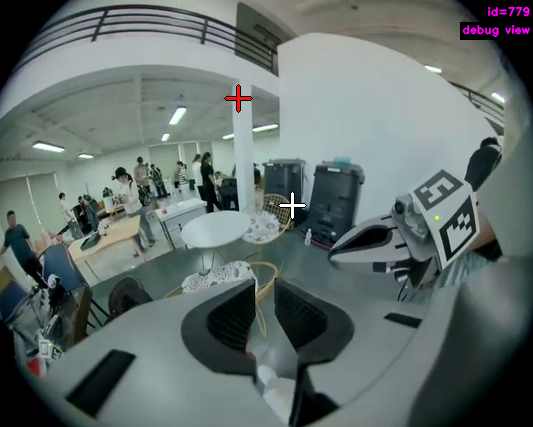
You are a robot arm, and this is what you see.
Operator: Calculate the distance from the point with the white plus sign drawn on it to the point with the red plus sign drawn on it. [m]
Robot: Around 1.90 meters.
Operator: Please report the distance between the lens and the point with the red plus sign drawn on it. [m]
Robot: Around 1.55 meters.
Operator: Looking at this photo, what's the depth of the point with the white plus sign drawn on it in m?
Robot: Around 1.89 meters.
